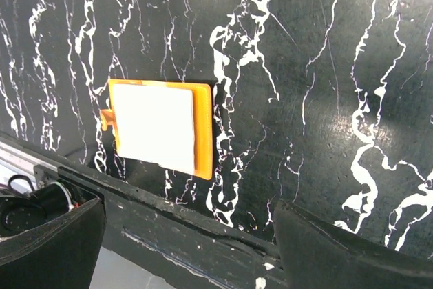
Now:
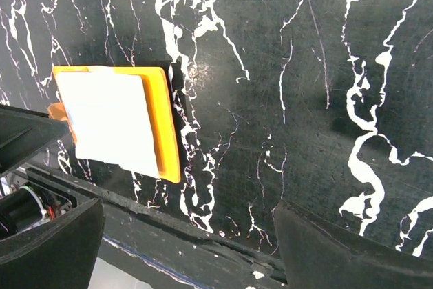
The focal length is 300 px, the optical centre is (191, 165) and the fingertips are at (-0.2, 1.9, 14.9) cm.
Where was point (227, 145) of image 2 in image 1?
[255, 151]
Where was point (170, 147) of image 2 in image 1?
[206, 149]
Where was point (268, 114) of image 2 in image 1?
[291, 127]
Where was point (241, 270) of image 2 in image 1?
[254, 261]
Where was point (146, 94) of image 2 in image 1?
[194, 104]
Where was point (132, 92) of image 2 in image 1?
[181, 102]
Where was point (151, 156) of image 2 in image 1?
[190, 156]
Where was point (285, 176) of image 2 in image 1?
[300, 177]
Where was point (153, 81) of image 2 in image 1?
[200, 95]
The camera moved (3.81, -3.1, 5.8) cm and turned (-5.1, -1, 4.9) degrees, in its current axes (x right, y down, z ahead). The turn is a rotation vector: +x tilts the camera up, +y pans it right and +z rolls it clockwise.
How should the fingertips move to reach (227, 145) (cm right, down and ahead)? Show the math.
In image 1: (255, 151)
Lens distortion: small
Without the rotation = (255, 151) rotated by (5.1, 1, -4.9) degrees = (258, 118)
Shift in x = 258 - 227 = 31 px
Pixels from centre = 258 - 191 = 67 px
Depth = (focal length × move right - pixels from centre × move ahead) / shift = (300 × 3.81 - 67 × 5.8) / 31 = (1143 - 388.6) / 31 = 754.4 / 31 = 24.3 cm
Right of the camera = (x - centre x) × depth / focal length = (227 - 191) × 24.3 / 300 = 2.9 cm
Down from the camera = (y - centre y) × depth / focal length = (145 - 165) × 24.3 / 300 = -1.6 cm
Offset = (right, down, depth) - fingertips = (2.9, -1.6, 24.3) - (-0.2, 1.9, 14.9) = (3.1, -3.5, 9.4) cm
Between the fingers? no
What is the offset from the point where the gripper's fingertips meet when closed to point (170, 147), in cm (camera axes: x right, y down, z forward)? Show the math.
In image 1: (206, 149)
Lens distortion: small
Without the rotation = (206, 149) rotated by (5.1, 1, -4.9) degrees = (209, 121)
Shift in x = 209 - 170 = 39 px
Pixels from centre = 209 - 191 = 18 px
Depth = (focal length × move right - pixels from centre × move ahead) / shift = (300 × 3.81 - 18 × 5.8) / 39 = (1143 - 104.4) / 39 = 1038.6 / 39 = 26.6 cm
Right of the camera = (x - centre x) × depth / focal length = (170 - 191) × 26.6 / 300 = -1.9 cm
Down from the camera = (y - centre y) × depth / focal length = (147 - 165) × 26.6 / 300 = -1.6 cm
Offset = (right, down, depth) - fingertips = (-1.9, -1.6, 26.6) - (-0.2, 1.9, 14.9) = (-1.7, -3.5, 11.7) cm
Between the fingers? no
